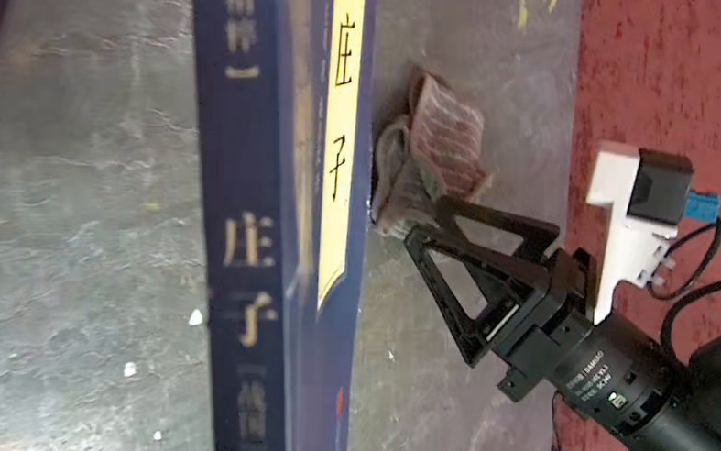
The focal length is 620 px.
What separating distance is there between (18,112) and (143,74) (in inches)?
2.80

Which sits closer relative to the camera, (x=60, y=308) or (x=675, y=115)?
(x=60, y=308)

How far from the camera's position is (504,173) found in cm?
68.5

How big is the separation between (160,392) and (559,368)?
0.743 ft

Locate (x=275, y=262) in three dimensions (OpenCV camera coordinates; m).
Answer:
(-0.010, 0.004, 0.069)

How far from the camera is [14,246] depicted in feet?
0.867

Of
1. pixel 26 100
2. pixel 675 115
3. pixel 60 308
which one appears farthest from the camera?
pixel 675 115

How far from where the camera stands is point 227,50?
0.064 metres

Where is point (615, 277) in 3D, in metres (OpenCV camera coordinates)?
(0.138, 0.025, 0.379)

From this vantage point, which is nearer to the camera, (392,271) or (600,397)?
(600,397)

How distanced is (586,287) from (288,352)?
1.153 ft

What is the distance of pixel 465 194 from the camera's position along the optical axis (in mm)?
520

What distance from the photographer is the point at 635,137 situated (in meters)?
0.861

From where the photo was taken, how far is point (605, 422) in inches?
15.59

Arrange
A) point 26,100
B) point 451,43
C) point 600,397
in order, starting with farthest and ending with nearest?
point 451,43 → point 600,397 → point 26,100

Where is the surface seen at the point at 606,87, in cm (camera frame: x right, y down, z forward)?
(31.9, -17.7, 87.7)

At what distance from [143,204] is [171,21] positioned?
9.6 centimetres

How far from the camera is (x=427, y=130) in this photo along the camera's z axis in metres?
0.510

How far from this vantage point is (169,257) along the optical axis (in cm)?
33.8

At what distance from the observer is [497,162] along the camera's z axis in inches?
26.30

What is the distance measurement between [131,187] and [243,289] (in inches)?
10.50

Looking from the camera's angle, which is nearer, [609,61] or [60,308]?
[60,308]

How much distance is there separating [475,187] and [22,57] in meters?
0.367
